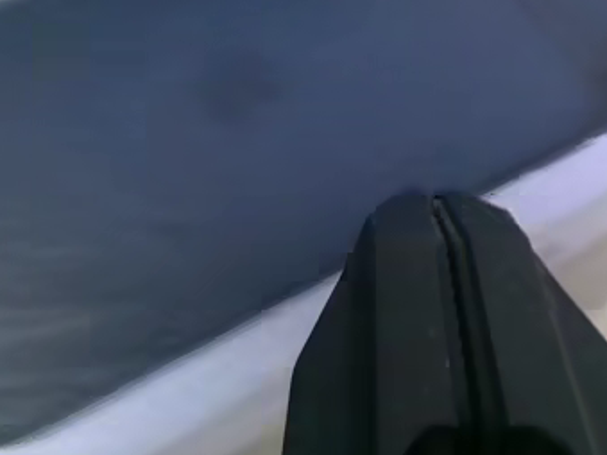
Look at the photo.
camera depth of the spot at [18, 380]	91 mm
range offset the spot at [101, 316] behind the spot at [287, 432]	28 mm
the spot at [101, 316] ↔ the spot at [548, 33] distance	83 mm
